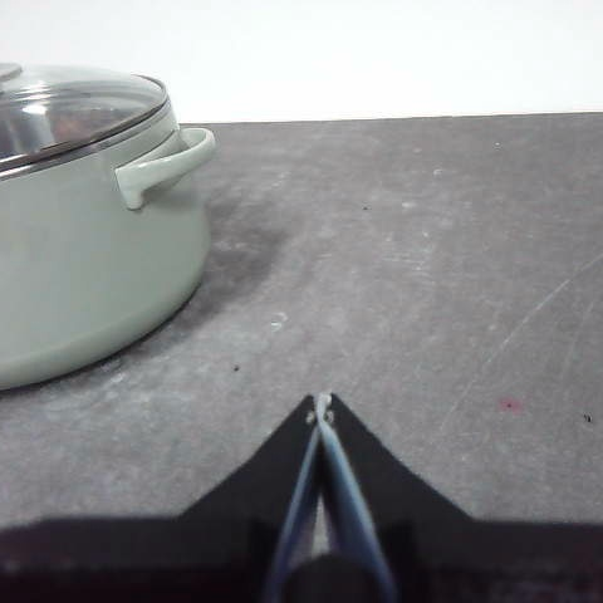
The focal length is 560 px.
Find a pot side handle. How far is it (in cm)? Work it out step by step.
Position in the image: (156, 172)
Edges: (122, 192), (212, 135)
Size in the image = sqrt((212 - 122)**2 + (192 - 135)**2) = 107 px
Real size ~ 6.4 cm
Depth = focal length * real size / size in the image = 560 * 6.4 / 107 = 33.5 cm
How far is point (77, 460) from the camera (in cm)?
29.5
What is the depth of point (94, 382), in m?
0.348
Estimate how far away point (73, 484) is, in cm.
28.2
